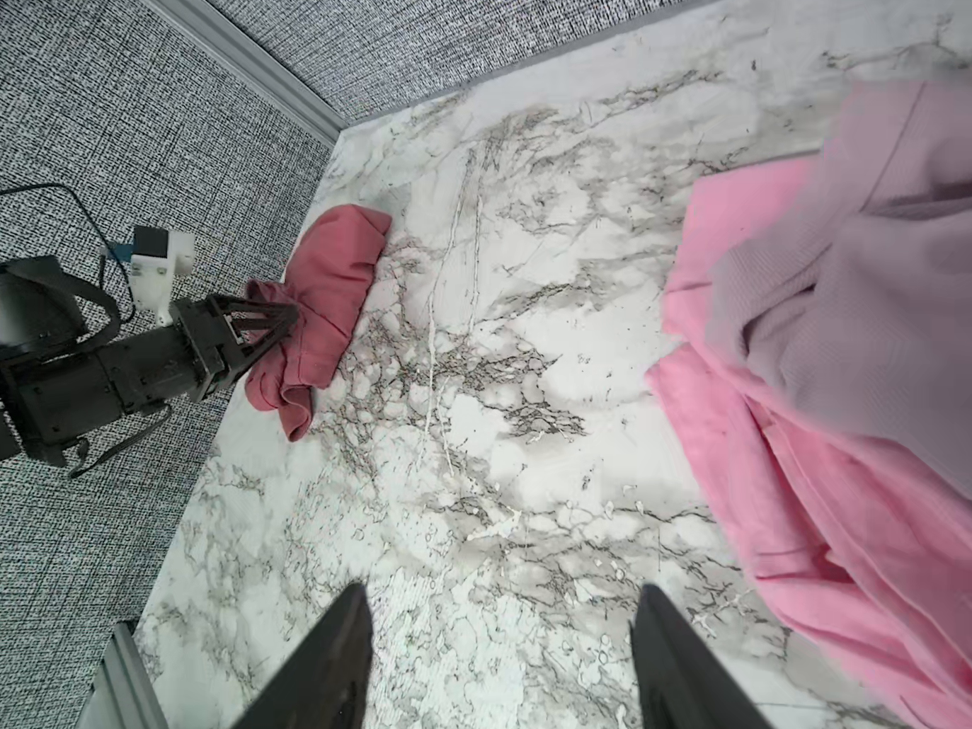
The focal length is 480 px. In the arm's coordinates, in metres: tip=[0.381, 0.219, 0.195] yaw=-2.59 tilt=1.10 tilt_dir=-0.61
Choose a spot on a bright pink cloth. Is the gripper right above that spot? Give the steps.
Bright pink cloth: at (885, 565)
Spot straight below the gripper: (738, 611)
Error right in the picture ≈ 0.062 m
Error up in the picture ≈ 0.013 m
Picture right, in the arm's axes = (cos(yaw), sin(yaw)) = (cos(-2.59), sin(-2.59)) = (-0.852, -0.524)
Picture up, in the arm's axes = (-sin(yaw), cos(yaw)) = (0.524, -0.852)
Move = error right × picture right + error up × picture up = 0.062 × (-0.852, -0.524) + 0.013 × (0.524, -0.852) = (-0.046, -0.044) m
New position = tip + move = (0.381, 0.219) + (-0.046, -0.044) = (0.335, 0.175) m
Length of the move = √((-0.046)² + (-0.044)²) = 0.064 m
Lined up (within 0.02 m)? 0.064 ≥ 0.02, so no
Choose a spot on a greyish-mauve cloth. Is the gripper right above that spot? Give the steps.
Greyish-mauve cloth: at (965, 303)
Spot straight below the gripper: (738, 611)
Error right in the picture ≈ 0.103 m
Error up in the picture ≈ 0.078 m
Picture right, in the arm's axes = (cos(yaw), sin(yaw)) = (cos(-2.59), sin(-2.59)) = (-0.852, -0.524)
Picture up, in the arm's axes = (-sin(yaw), cos(yaw)) = (0.524, -0.852)
Move = error right × picture right + error up × picture up = 0.103 × (-0.852, -0.524) + 0.078 × (0.524, -0.852) = (-0.047, -0.120) m
New position = tip + move = (0.381, 0.219) + (-0.047, -0.120) = (0.334, 0.099) m
Length of the move = √((-0.047)² + (-0.120)²) = 0.129 m
Lined up (within 0.02 m)? 0.129 ≥ 0.02, so no
